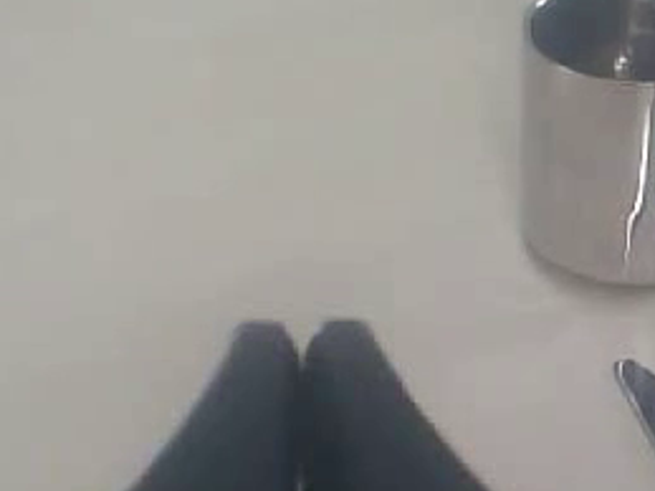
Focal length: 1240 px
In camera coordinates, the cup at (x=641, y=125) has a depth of 342 millimetres.
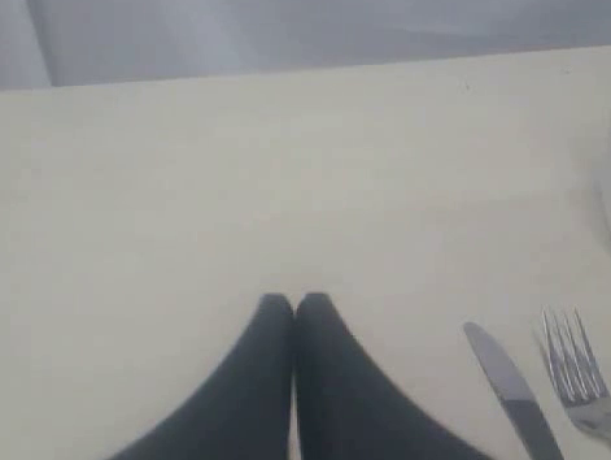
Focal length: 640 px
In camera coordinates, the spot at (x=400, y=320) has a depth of 399 millimetres.
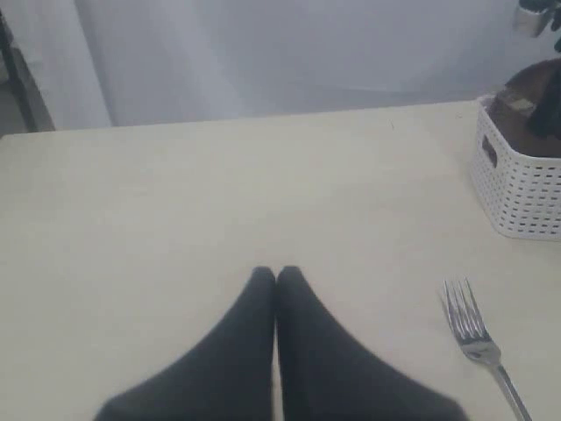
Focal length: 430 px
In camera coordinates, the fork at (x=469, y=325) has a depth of 348 millimetres.
